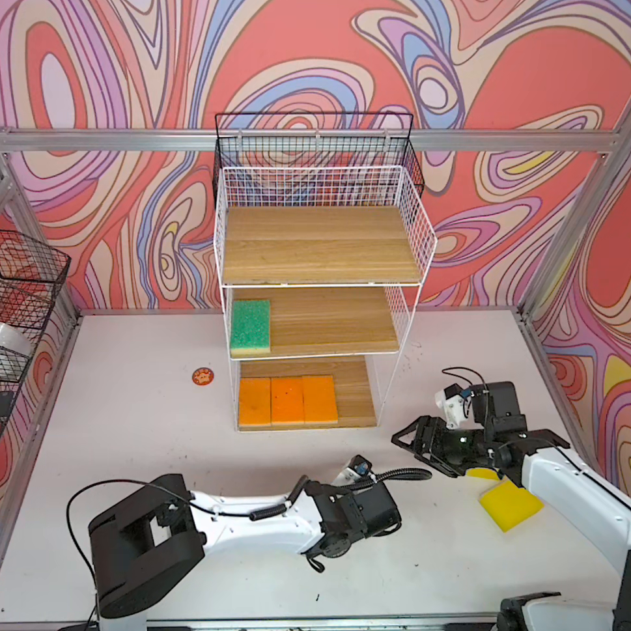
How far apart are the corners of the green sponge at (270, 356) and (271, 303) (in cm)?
11.6
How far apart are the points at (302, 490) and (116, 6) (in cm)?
82.0
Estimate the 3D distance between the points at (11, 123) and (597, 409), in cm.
131.9
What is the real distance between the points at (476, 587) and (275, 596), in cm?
34.7
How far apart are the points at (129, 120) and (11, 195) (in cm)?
28.5
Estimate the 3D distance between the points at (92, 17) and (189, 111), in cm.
20.6
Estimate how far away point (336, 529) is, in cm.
57.8
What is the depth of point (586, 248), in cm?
106.3
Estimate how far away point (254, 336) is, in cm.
82.5
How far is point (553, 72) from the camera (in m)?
0.868
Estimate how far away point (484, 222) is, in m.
1.098
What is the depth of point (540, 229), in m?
1.117
